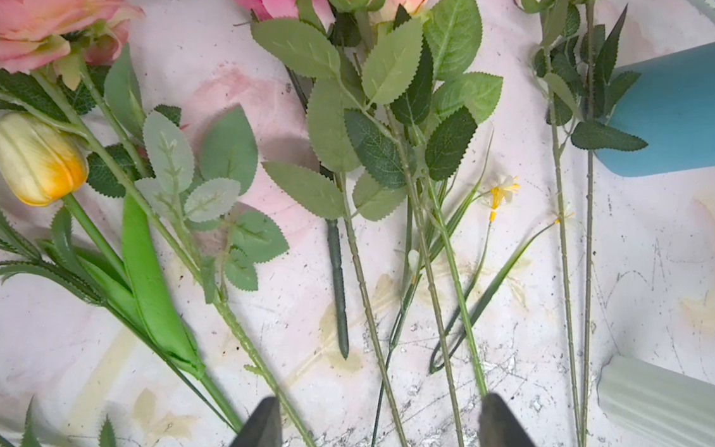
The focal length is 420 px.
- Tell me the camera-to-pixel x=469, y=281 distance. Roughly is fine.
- Pixel x=469, y=281 sits about 34 cm away.
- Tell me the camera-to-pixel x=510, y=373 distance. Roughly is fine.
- Pixel x=510, y=373 sits about 36 cm away.
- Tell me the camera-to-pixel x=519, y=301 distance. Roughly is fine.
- Pixel x=519, y=301 sits about 36 cm away.
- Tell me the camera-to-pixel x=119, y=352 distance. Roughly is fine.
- Pixel x=119, y=352 sits about 25 cm away.
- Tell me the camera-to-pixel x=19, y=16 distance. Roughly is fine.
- Pixel x=19, y=16 sits about 18 cm away.
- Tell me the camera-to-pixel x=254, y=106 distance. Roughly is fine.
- Pixel x=254, y=106 sits about 28 cm away.
